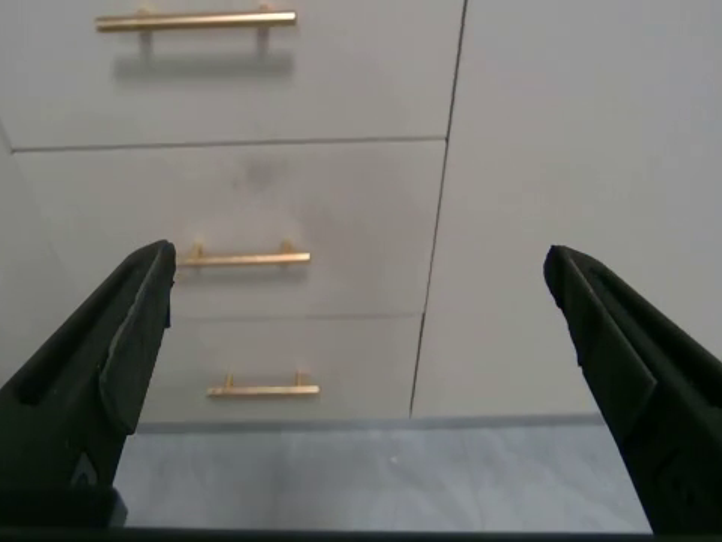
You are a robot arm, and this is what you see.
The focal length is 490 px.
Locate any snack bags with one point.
snack bags not found
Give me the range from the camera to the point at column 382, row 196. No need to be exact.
approx. 49 cm
